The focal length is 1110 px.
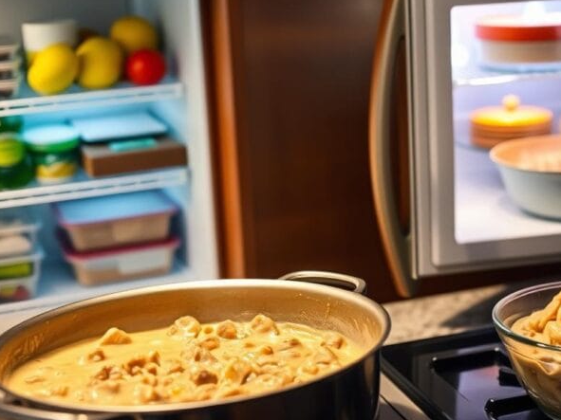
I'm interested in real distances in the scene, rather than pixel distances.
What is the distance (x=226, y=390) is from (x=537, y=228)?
726mm

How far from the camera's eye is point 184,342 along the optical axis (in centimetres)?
121

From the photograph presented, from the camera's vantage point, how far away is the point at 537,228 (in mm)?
1619

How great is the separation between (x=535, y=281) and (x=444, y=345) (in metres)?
0.42

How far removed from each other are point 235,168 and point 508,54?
44 centimetres

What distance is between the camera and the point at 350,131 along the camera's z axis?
172 cm

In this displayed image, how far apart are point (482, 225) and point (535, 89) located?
304 millimetres

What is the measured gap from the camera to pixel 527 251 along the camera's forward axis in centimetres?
157

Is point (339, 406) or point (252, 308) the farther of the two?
point (252, 308)

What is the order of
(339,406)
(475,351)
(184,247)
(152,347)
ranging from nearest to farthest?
(339,406)
(152,347)
(475,351)
(184,247)

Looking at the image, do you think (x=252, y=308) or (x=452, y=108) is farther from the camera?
(x=452, y=108)

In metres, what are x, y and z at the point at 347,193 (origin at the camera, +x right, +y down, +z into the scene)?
(0.11, -0.03, 1.74)

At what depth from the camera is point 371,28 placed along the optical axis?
169cm

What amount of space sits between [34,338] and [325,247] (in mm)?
668

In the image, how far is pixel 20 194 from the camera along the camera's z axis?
1823 millimetres

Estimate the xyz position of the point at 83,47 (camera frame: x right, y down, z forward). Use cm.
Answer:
(-33, -27, 186)

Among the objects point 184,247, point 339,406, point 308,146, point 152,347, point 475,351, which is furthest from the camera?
point 184,247

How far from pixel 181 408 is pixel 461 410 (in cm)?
45

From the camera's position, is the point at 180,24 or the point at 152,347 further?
the point at 180,24

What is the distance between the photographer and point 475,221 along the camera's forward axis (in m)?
1.66

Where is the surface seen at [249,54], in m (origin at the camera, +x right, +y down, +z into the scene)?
(-0.05, -0.23, 1.63)

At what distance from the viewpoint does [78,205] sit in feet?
6.63

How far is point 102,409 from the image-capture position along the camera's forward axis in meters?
0.94
